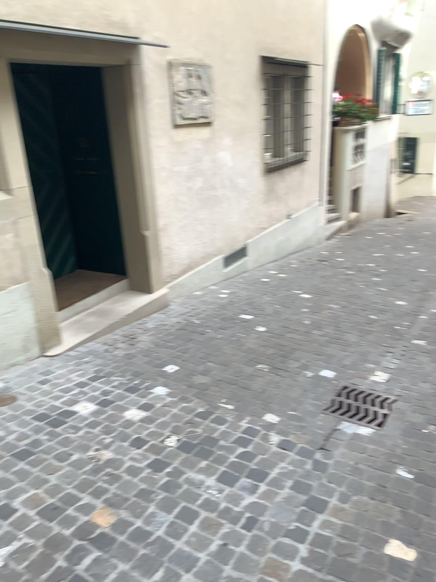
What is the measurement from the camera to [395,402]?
321 centimetres

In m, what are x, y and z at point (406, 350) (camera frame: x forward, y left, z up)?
(4.05, -1.59, -0.55)

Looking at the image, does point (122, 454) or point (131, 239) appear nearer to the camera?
point (122, 454)

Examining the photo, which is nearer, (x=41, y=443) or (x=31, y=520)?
(x=31, y=520)

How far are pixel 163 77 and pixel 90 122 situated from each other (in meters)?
0.96

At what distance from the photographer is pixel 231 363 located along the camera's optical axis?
373 centimetres

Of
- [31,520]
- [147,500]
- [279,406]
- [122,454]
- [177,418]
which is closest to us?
[31,520]

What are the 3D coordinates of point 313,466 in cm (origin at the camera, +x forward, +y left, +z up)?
(251, -50, -94)

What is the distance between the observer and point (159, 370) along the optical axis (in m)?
3.56

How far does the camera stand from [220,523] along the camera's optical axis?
82.0 inches

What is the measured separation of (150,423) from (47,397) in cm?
74

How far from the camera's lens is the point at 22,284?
3.58 m

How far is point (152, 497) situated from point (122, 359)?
1625 mm

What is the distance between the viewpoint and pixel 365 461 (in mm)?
2547

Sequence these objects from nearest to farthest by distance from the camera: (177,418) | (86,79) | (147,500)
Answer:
(147,500), (177,418), (86,79)

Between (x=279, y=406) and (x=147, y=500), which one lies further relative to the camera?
(x=279, y=406)

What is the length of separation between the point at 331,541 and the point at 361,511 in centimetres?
25

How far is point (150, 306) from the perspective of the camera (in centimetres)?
493

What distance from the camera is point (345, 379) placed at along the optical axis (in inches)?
139

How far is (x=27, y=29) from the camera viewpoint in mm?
3379

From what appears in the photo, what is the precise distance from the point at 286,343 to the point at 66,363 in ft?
5.97

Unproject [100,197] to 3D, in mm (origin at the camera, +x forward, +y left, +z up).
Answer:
(4730, 1147, 850)

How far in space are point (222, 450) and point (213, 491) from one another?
34 cm
